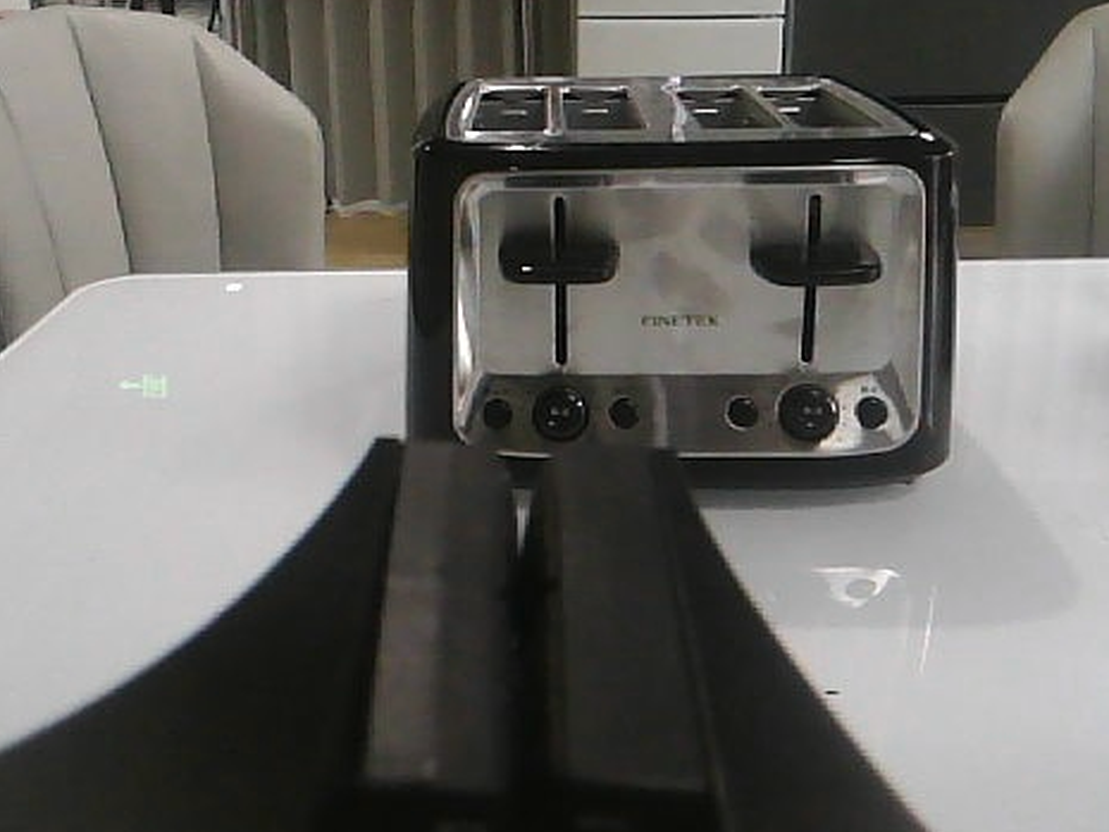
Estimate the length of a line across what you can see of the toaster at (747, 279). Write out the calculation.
Real span: about 24.8 cm
Edge pixels: (412, 273), (953, 283)
Apparent span = sqrt((953 - 412)^2 + (283 - 273)^2) = 541 px
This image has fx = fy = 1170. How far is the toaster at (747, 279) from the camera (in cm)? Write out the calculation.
Distance from the camera = focal length * real span / apparent span = 1170 * 24.8 / 541 = 53.6 cm
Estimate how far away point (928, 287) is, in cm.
53.3
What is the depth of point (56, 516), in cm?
57.0
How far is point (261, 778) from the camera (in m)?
0.065
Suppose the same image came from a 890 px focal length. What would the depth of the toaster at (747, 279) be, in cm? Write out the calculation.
Distance from the camera = focal length * real span / apparent span = 890 * 24.8 / 541 = 40.8 cm
